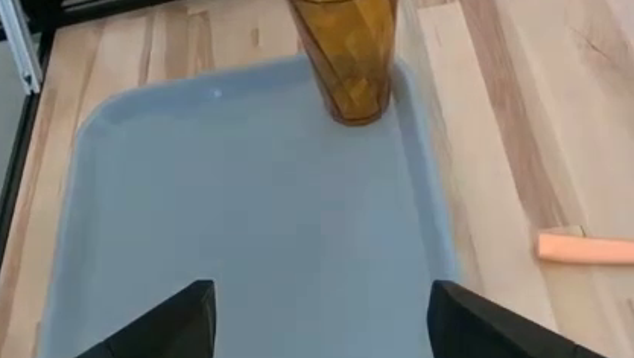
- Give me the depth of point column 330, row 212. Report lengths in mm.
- 450 mm.
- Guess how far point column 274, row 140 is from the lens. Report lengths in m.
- 0.509 m.
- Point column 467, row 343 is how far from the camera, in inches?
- 3.4 in.
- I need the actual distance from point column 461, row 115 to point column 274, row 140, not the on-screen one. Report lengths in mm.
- 185 mm.
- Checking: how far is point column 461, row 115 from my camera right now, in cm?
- 48.8 cm.
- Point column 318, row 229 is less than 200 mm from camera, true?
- No.
